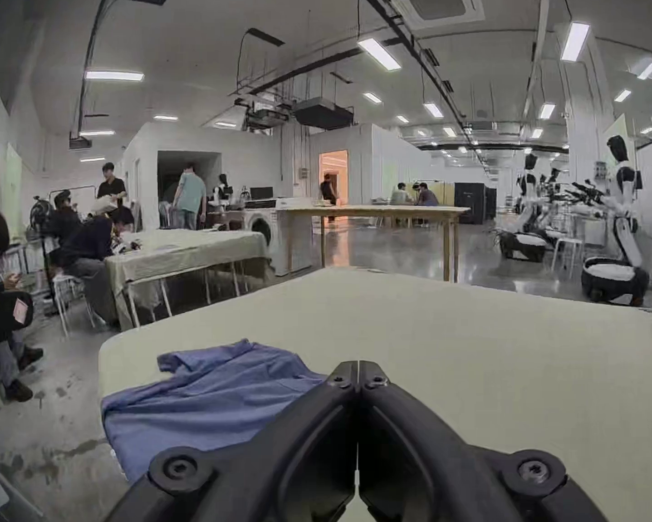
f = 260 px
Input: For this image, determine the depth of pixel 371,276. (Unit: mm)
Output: 1179 mm
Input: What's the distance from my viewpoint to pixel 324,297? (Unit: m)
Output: 0.956 m
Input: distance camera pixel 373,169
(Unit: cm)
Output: 693.7 cm
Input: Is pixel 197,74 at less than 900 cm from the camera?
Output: yes
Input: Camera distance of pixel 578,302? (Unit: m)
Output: 0.652 m
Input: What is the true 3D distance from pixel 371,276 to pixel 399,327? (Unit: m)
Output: 0.504 m
